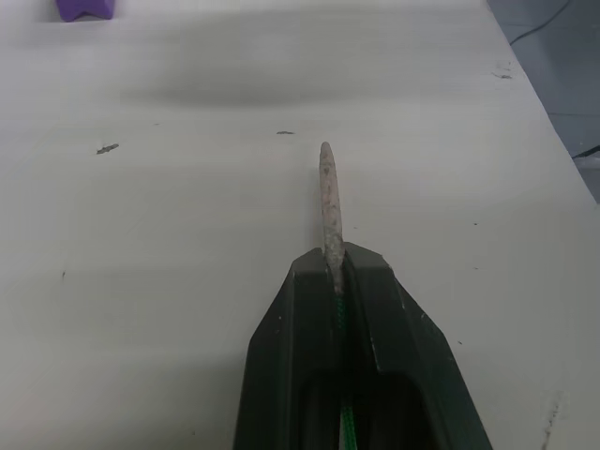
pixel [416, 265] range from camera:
10.4 centimetres
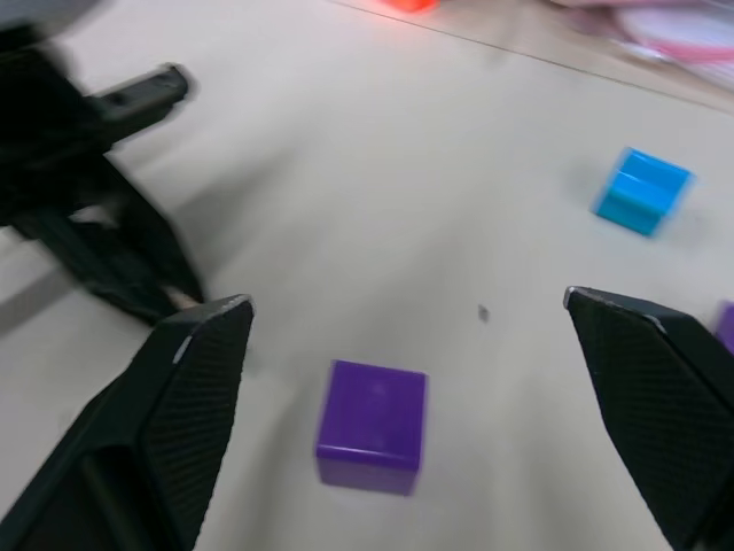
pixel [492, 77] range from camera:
31.0 centimetres
